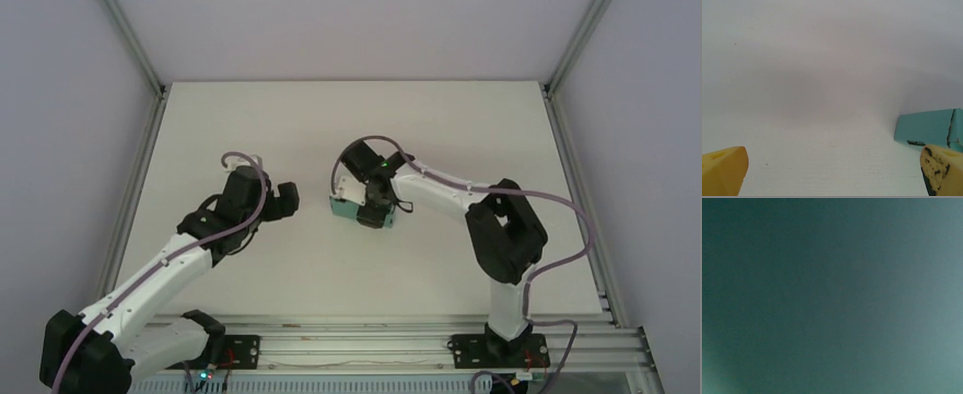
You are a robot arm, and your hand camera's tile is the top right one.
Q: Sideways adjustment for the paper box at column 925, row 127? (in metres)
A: From here, 0.110 metres right.
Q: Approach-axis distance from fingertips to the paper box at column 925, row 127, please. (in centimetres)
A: Approximately 10.0 centimetres.
